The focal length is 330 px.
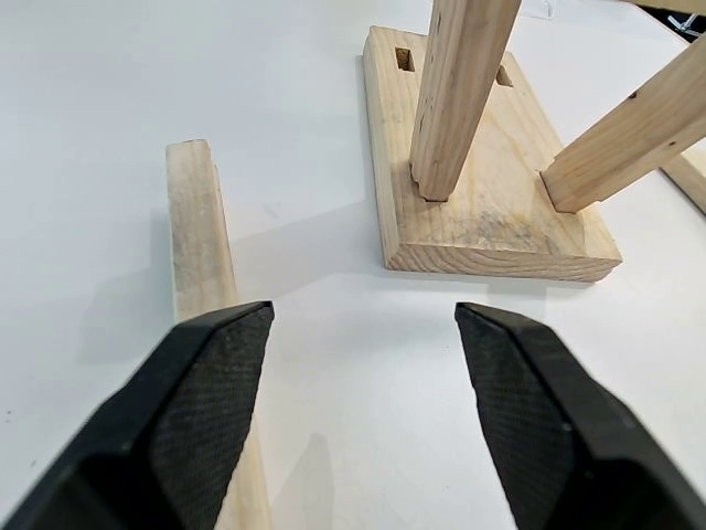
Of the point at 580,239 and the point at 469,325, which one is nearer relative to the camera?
the point at 469,325

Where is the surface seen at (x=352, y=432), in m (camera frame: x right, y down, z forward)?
(-0.003, 0.060, 0.140)

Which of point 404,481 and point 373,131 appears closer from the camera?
point 404,481

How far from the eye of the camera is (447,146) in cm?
15.2

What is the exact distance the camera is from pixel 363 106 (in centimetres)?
26.8

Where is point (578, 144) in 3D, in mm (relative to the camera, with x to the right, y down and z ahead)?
(125, -83, 192)

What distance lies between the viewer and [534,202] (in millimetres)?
202

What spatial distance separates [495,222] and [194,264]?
0.155 metres

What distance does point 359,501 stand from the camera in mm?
127

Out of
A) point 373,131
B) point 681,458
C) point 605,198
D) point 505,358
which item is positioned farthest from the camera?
point 373,131

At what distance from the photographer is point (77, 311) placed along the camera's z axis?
146 mm

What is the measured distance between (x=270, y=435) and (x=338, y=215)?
12.5 cm

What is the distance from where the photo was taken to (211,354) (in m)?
0.067

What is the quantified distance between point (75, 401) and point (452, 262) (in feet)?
0.587

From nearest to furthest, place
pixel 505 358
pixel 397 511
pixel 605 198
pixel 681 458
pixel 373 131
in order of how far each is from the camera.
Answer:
pixel 505 358, pixel 397 511, pixel 681 458, pixel 605 198, pixel 373 131

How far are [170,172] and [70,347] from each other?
3.33 inches

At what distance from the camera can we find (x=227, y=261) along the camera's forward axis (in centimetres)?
13.6

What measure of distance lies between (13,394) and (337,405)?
0.124 m

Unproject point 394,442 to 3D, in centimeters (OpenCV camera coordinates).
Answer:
(1.4, 6.4, 14.0)

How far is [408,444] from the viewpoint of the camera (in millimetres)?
141

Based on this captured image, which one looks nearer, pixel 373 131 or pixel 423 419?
pixel 423 419

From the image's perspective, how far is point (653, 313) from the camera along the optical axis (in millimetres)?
204

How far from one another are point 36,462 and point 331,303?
0.125 meters
